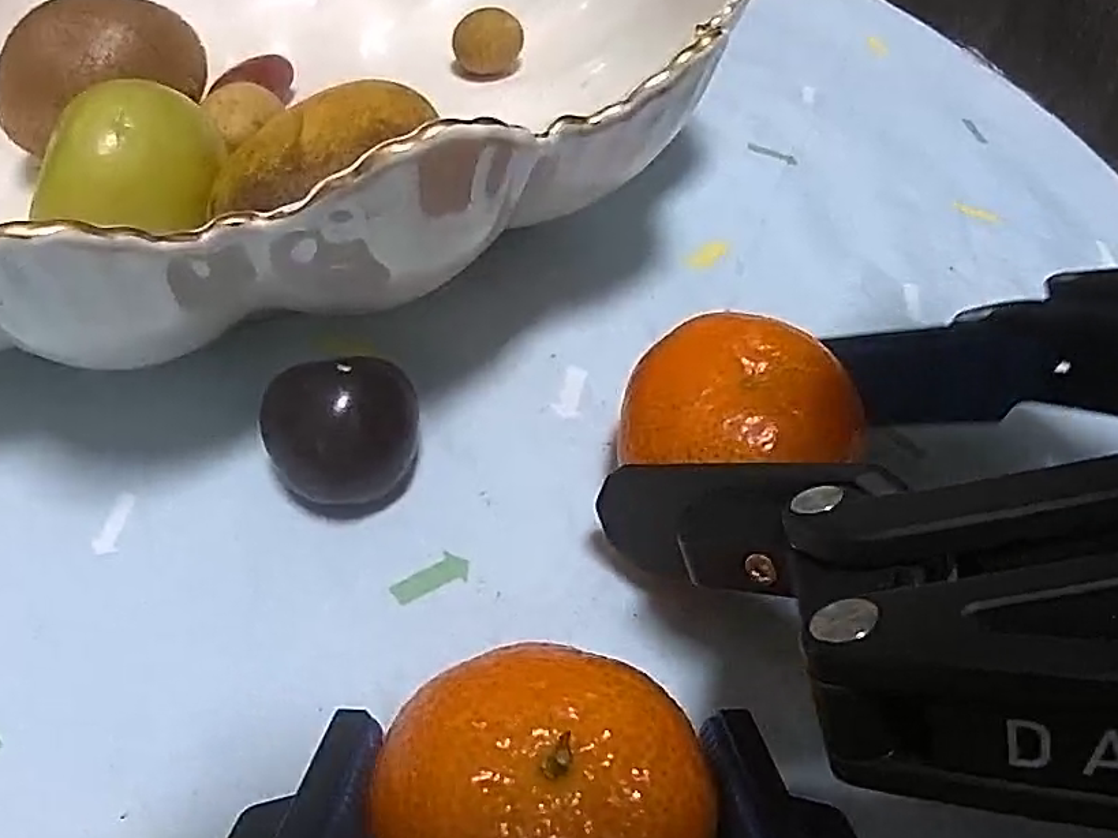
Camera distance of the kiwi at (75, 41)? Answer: Around 0.168m
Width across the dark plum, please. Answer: Around 0.029m
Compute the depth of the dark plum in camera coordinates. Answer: Around 0.143m
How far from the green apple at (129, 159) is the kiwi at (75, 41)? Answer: Around 0.066m
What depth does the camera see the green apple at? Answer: Around 0.146m
